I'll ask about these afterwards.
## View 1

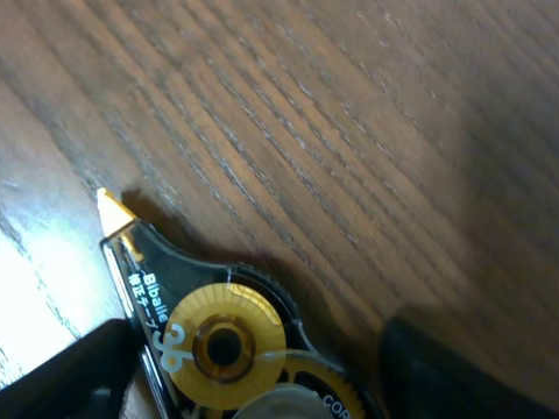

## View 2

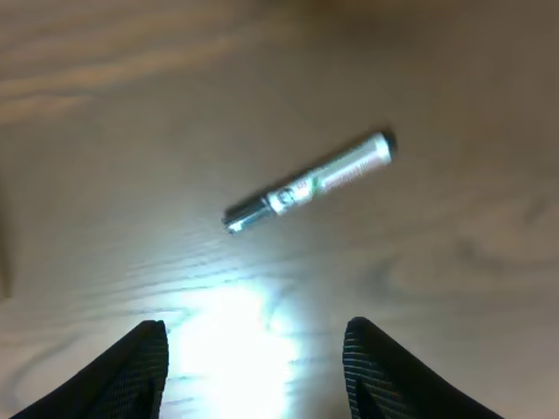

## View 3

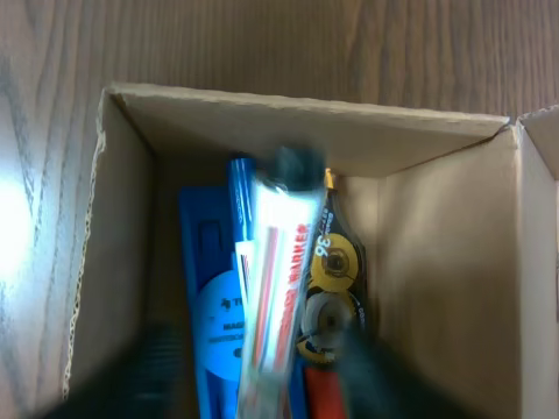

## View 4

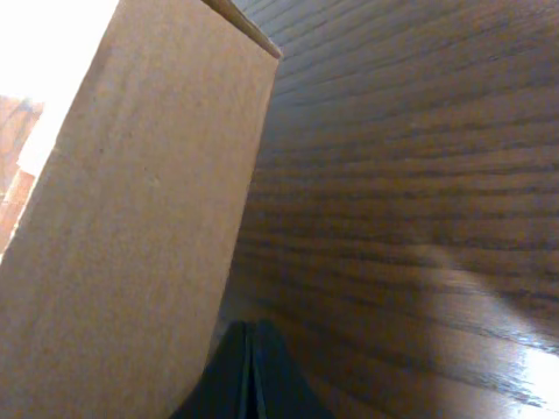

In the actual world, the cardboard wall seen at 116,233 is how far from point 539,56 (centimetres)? 10.1
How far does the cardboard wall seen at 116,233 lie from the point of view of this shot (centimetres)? 7.6
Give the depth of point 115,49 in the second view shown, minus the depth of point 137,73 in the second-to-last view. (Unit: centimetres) 5.6
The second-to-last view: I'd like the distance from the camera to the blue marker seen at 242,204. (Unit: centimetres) 17.0
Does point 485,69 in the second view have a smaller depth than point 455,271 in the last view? nope
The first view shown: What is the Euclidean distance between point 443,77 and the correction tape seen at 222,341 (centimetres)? 9.2
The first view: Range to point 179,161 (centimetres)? 10.1
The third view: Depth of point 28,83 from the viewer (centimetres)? 19.7
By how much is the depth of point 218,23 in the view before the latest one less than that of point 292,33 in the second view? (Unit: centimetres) 5.0
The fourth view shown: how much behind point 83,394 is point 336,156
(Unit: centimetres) 6.1
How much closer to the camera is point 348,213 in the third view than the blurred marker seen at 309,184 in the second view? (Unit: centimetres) 5.1
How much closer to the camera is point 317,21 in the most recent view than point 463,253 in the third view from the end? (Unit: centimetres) 16.8
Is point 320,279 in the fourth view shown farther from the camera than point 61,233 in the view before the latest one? nope
